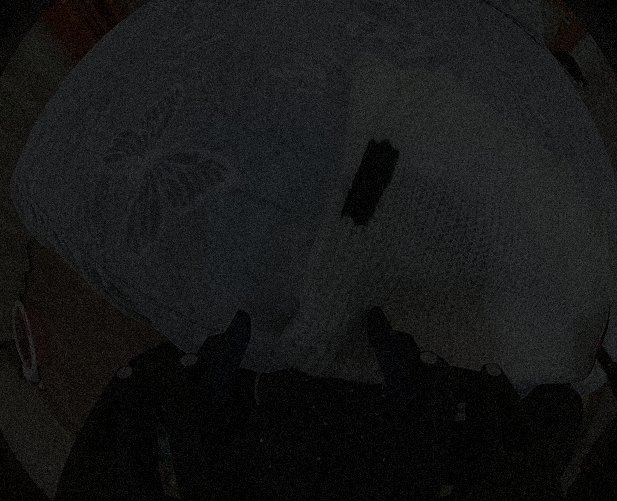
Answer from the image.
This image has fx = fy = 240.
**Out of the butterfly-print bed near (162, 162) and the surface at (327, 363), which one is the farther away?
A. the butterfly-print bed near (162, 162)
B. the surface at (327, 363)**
A. the butterfly-print bed near (162, 162)

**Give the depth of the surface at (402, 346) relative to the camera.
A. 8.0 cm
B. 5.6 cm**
A. 8.0 cm

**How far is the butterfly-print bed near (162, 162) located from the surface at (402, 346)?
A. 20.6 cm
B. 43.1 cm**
A. 20.6 cm

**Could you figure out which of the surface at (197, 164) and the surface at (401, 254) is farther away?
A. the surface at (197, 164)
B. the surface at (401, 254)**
A. the surface at (197, 164)

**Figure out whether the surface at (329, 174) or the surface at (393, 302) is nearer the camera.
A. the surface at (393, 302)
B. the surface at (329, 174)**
A. the surface at (393, 302)

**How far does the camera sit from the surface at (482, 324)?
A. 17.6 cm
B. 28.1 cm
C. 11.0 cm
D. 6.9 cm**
C. 11.0 cm

